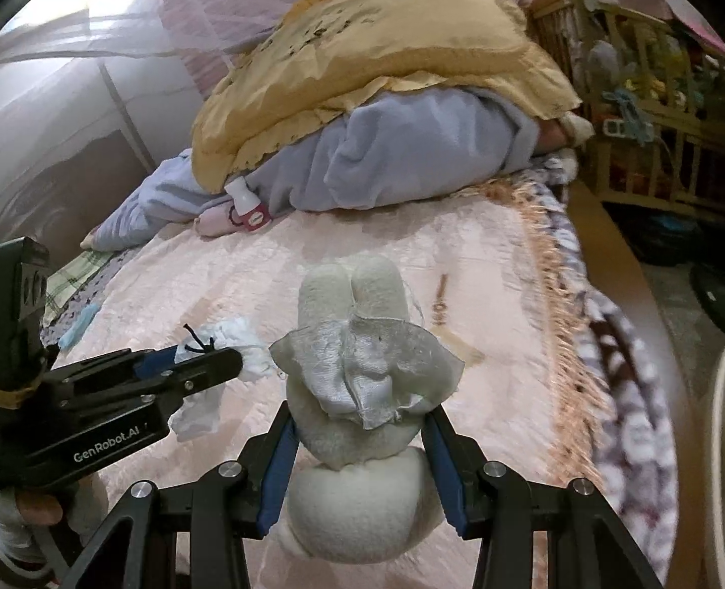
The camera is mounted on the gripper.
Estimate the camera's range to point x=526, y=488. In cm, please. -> 6.0
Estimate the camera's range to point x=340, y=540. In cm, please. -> 7.6
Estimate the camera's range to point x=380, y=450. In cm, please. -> 9.4
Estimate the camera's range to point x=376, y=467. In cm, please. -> 9.1
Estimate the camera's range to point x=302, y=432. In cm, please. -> 9.6
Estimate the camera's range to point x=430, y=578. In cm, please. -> 10.0
